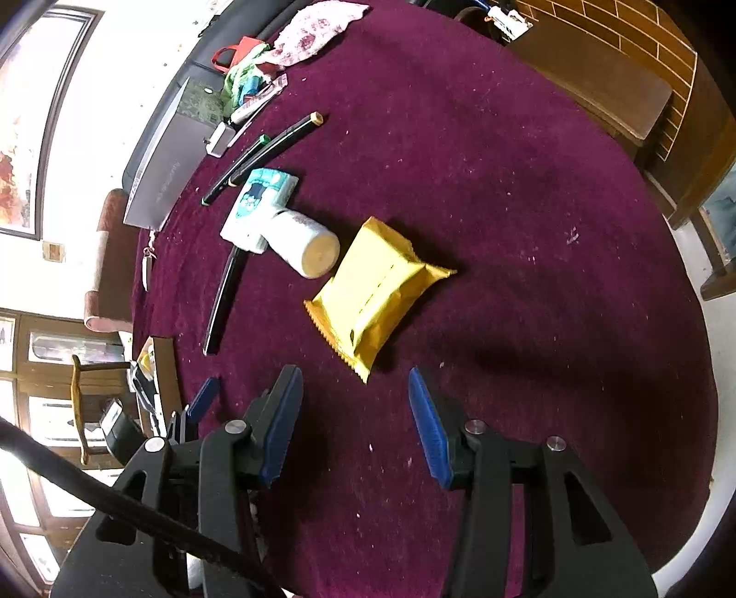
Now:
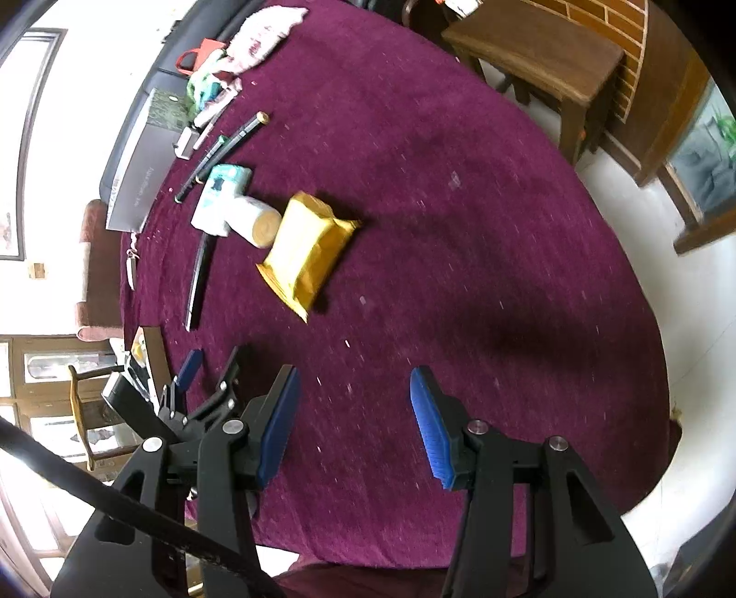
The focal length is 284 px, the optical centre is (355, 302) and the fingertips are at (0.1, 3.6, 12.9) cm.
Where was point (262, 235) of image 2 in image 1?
[314, 263]
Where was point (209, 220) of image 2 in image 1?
[244, 234]
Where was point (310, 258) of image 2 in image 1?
[385, 308]
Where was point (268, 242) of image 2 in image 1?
[320, 273]
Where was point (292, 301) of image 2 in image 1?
[352, 356]
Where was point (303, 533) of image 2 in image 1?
[321, 586]
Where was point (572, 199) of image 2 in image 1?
[672, 262]
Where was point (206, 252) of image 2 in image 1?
[235, 268]
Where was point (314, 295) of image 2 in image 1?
[379, 350]
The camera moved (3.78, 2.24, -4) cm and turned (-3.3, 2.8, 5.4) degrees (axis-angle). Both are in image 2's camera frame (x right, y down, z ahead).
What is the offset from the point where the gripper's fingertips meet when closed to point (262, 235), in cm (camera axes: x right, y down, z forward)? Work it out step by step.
Match in image 1: (314, 263)
Lens distortion: too large to triangulate
Depth by eye ≈ 22.3 cm
Right of the camera ≈ -7.7 cm
Down from the camera ≈ -5.6 cm
From the fingertips = (right, down, depth) - fingertips = (-7.7, -5.6, 22.3) - (0.1, 3.6, 12.9) = (-7.8, -9.2, 9.4) cm
Between the fingers? no
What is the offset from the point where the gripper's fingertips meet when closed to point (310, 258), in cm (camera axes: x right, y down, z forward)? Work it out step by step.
Match in image 1: (385, 308)
Lens distortion: small
Corrected for the turn = (385, 308) rotated by (3.3, -2.8, -5.4) degrees = (371, 289)
Disparity in x = 371 - 310 = 61 px
Pixels from centre = 371 - 355 = 16 px
Depth = (focal length * move right - pixels from centre * move ahead) / disparity = (284 * 3.78 - 16 * (-4)) / 61 = (1073.52 - (-64)) / 61 = 1137.52 / 61 = 18.6 cm
Right of the camera = (x - centre x) * depth / focal length = (310 - 355) * 18.6 / 284 = -2.9 cm
Down from the camera = (y - centre y) * depth / focal length = (258 - 302) * 18.6 / 284 = -2.9 cm
From the fingertips = (right, down, depth) - fingertips = (-2.9, -2.9, 18.6) - (0.1, 3.6, 12.9) = (-3.0, -6.5, 5.7) cm
Between the fingers? no
